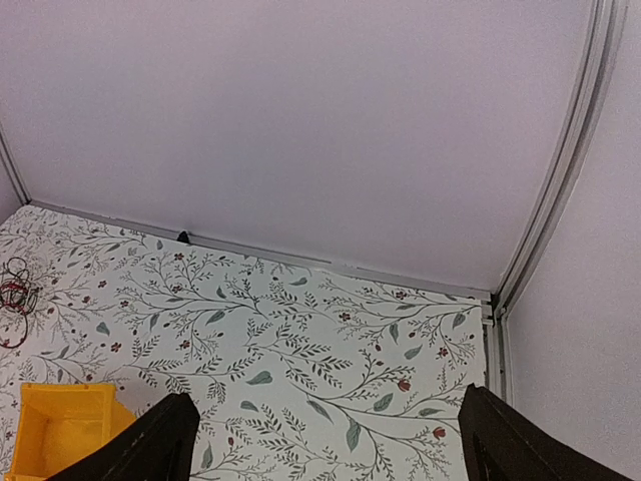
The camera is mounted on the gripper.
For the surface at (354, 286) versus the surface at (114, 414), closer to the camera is the surface at (114, 414).
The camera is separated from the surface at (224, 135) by 46 cm.
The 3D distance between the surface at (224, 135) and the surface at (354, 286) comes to 29 cm.
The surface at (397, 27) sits 32 cm from the camera.
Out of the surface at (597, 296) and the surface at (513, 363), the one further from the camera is the surface at (513, 363).
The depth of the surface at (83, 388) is 27 cm.
